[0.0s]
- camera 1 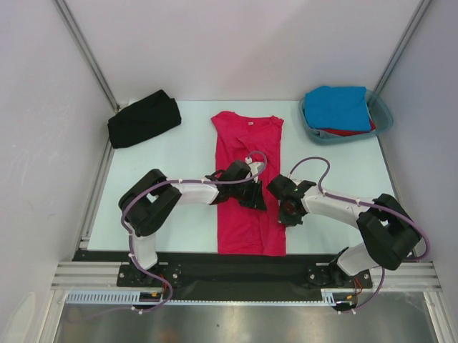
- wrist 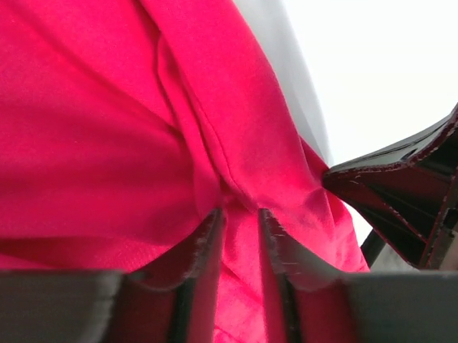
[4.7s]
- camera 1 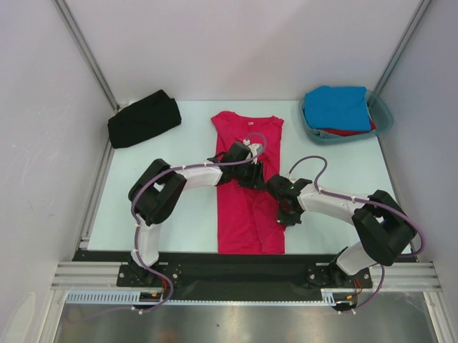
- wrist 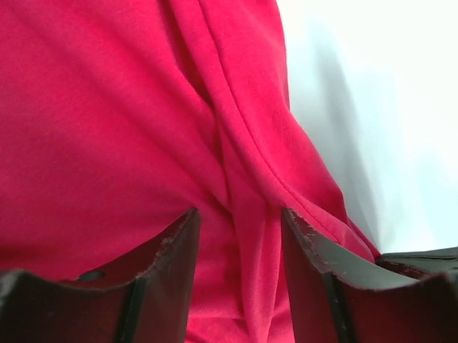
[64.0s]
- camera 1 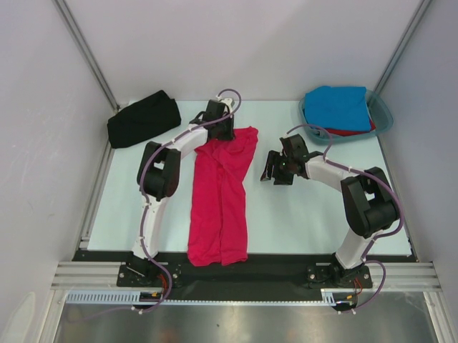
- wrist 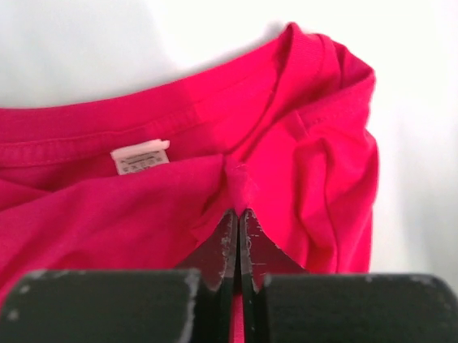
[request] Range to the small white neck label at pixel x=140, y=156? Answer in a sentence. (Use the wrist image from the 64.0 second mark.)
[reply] Seen from the camera, the small white neck label at pixel x=140, y=156 lies at a depth of 16.2 centimetres.
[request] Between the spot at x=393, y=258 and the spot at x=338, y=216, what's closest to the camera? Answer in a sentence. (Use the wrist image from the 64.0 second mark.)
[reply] Between the spot at x=393, y=258 and the spot at x=338, y=216, the one more in the foreground is the spot at x=338, y=216.
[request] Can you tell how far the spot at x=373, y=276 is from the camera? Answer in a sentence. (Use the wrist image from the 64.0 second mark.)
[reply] The camera's distance to the spot at x=373, y=276 comes out to 3.3 centimetres.
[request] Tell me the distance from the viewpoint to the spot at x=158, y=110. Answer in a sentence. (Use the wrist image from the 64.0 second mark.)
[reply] The range from the camera to the spot at x=158, y=110 is 16.2 centimetres.
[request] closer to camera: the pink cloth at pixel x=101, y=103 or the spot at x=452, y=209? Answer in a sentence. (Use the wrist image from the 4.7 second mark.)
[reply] Comparing the pink cloth at pixel x=101, y=103 with the spot at x=452, y=209, the nearer to the camera is the pink cloth at pixel x=101, y=103.
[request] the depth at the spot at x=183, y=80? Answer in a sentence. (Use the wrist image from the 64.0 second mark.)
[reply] The spot at x=183, y=80 lies at roughly 16.3 centimetres from the camera.
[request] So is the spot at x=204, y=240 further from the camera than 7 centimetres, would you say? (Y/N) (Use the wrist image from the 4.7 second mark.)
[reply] Y
